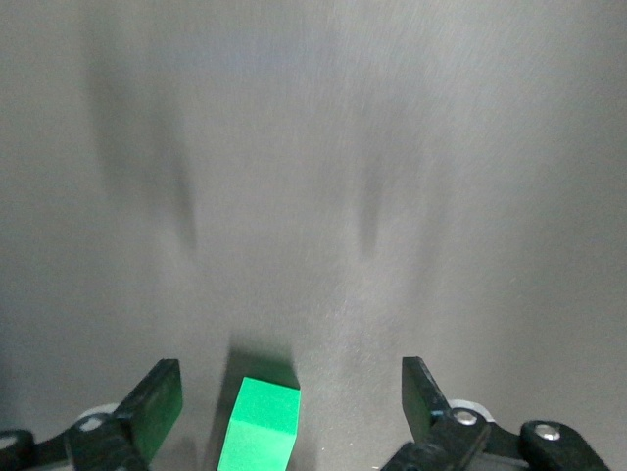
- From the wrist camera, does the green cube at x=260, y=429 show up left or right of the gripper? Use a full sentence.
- In the photo, the green cube at x=260, y=429 is found to the left of the gripper.
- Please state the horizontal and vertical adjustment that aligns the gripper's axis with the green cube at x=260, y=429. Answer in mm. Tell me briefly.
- The gripper should go 18 millimetres left and 33 millimetres down.
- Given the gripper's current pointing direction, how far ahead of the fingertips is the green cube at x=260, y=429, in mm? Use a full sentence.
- Along the gripper's pointing direction, the green cube at x=260, y=429 lies ahead of the fingertips by 20 millimetres.
